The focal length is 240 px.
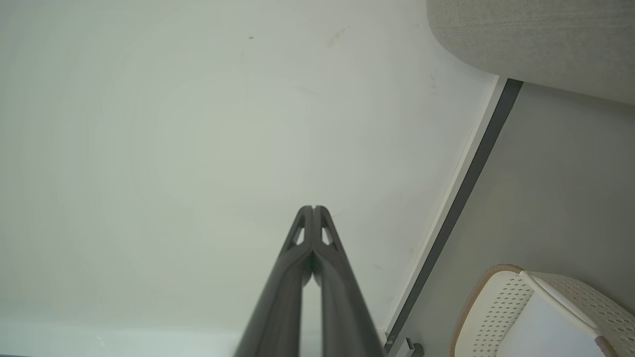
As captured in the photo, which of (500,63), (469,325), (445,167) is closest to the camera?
(500,63)

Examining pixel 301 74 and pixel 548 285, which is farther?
pixel 301 74

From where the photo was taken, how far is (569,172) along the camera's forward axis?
16.66 inches

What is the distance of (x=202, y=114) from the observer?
52.2cm

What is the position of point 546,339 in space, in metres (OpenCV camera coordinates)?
(0.401, 0.248, 0.392)

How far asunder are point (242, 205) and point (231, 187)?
59mm

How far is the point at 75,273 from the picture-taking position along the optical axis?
2.396ft

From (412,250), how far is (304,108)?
0.56 meters

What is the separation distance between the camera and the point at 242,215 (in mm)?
668

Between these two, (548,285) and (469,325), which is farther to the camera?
(469,325)

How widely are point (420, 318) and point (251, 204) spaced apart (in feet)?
2.45

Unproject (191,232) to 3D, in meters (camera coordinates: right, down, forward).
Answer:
(-0.353, 0.101, 0.685)

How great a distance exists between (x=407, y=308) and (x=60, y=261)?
1.18 metres

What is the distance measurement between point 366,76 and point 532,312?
0.56m

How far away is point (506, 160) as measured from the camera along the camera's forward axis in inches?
22.05

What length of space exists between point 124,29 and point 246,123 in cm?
27.3

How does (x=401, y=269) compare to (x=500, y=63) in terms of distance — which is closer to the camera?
(x=500, y=63)

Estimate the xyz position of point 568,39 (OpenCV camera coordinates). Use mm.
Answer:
(188, -117, 165)

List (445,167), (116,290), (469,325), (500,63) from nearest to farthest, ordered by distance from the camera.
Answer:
(500,63), (469,325), (445,167), (116,290)

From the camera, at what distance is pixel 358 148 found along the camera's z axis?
0.59m

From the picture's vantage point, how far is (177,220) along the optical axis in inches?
26.04

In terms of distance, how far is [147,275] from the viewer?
756 millimetres

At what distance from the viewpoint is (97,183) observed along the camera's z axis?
1.919 feet
